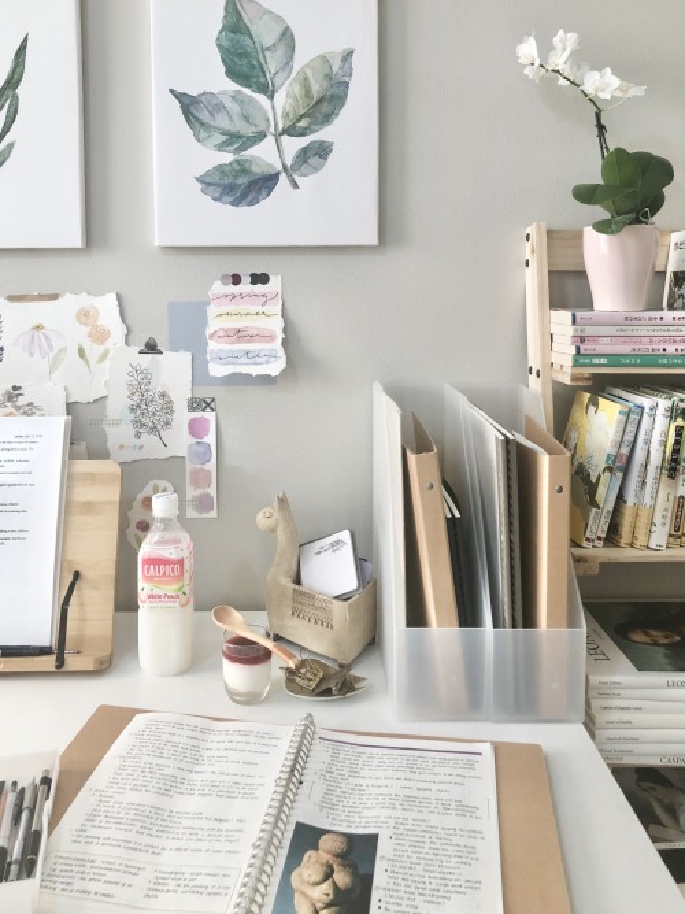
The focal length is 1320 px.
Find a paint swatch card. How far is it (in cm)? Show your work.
Pixel: (202, 459)
Edges: (200, 517), (202, 398)
Span in pixels = √((202 − 200)² + (517 − 398)²) = 119 px
Physical span ≈ 15.4 cm
Distance = focal length × physical span ÷ span in pixels = 1320 × 15.4 ÷ 119 = 170.8 cm
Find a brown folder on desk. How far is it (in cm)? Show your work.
Pixel: (544, 525)
Edges: (541, 426), (547, 626)
Span in pixels = √((547 − 541)² + (626 − 426)²) = 200 px
Physical span ≈ 21.3 cm
Distance = focal length × physical span ÷ span in pixels = 1320 × 21.3 ÷ 200 = 140.6 cm
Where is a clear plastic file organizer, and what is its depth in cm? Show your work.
Pixel: (463, 651)
Edges: (417, 388), (496, 720)
Span in pixels = √((496 − 417)² + (720 − 388)²) = 341 px
Physical span ≈ 36.5 cm
Distance = focal length × physical span ÷ span in pixels = 1320 × 36.5 ÷ 341 = 141.3 cm
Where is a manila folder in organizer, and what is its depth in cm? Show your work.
Pixel: (426, 539)
Edges: (413, 415), (434, 626)
Span in pixels = √((434 − 413)² + (626 − 415)²) = 212 px
Physical span ≈ 22.6 cm
Distance = focal length × physical span ÷ span in pixels = 1320 × 22.6 ÷ 212 = 140.7 cm
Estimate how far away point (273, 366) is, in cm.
167.5
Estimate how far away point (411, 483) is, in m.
1.416
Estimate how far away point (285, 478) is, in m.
1.710
